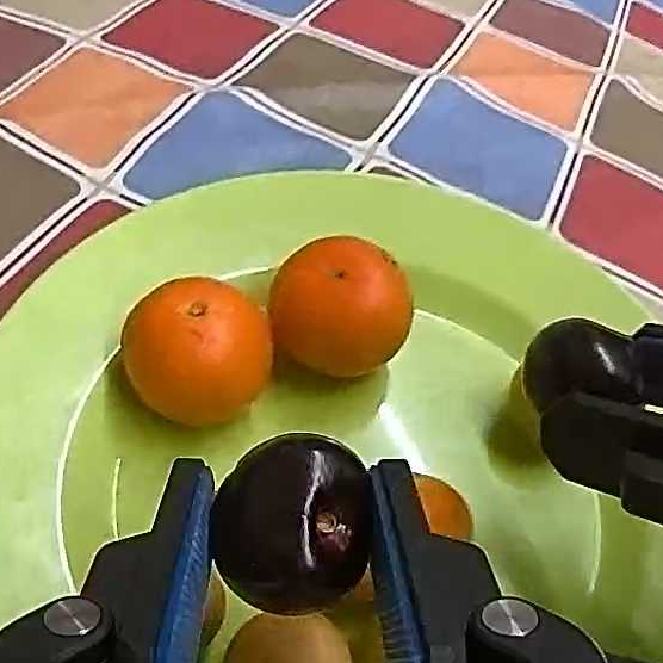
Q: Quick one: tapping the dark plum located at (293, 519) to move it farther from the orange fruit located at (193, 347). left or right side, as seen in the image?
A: Left.
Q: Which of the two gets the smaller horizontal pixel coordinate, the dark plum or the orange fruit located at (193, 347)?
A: The orange fruit.
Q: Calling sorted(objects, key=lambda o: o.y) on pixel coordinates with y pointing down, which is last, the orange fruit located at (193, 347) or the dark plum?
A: The dark plum.
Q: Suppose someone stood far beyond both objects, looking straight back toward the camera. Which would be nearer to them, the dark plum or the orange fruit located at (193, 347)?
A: The orange fruit.
